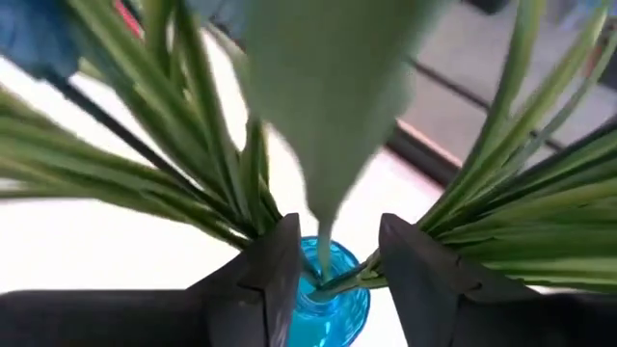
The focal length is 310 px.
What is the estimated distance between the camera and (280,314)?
2.81 inches

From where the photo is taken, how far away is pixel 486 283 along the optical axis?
0.06 m

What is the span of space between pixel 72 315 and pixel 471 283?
2.52 inches

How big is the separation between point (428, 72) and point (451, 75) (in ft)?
0.46

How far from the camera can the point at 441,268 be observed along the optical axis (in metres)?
0.07

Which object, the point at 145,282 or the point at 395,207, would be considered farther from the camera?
the point at 395,207

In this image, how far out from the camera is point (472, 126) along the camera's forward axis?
1.59m

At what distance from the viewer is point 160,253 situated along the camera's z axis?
24.8 centimetres

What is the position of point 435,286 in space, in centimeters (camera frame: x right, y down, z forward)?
(2.6, 2.4, 6.7)

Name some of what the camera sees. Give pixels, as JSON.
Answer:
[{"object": "blue vase", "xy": [332, 295]}]

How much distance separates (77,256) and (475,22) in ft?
8.34

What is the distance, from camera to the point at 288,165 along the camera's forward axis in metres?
0.31

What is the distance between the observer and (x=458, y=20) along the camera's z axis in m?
2.11

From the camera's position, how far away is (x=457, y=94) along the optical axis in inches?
67.29

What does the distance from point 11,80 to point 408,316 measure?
43.6cm

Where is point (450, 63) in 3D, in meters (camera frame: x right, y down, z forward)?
(0.821, -0.668, 1.849)

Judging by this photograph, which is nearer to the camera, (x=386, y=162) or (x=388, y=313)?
(x=388, y=313)

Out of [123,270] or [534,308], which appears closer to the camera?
[534,308]
